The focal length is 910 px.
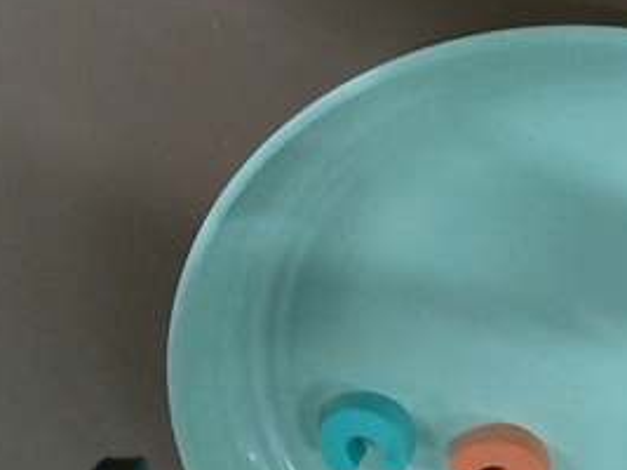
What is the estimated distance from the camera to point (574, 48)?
174 millimetres

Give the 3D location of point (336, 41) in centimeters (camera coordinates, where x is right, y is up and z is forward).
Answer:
(0.6, 4.6, 21.4)

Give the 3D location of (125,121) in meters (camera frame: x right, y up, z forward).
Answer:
(-0.046, 0.029, 0.239)

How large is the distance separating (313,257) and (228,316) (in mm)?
25

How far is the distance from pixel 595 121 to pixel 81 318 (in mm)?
153

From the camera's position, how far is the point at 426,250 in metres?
0.225

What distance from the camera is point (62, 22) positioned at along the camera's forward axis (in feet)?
0.763

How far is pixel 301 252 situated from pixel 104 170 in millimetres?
57

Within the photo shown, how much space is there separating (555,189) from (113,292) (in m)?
0.125

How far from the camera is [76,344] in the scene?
275 mm

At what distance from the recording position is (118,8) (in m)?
0.227

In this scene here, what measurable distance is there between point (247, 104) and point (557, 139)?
0.251ft

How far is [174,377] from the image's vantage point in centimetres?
23.2

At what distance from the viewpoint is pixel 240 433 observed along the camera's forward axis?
0.249 m

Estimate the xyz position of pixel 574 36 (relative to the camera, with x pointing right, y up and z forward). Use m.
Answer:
(0.050, 0.038, 0.169)

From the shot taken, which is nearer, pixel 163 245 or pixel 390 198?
pixel 390 198

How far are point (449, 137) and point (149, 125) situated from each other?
0.256ft

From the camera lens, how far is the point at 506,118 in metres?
0.202

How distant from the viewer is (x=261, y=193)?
0.697ft
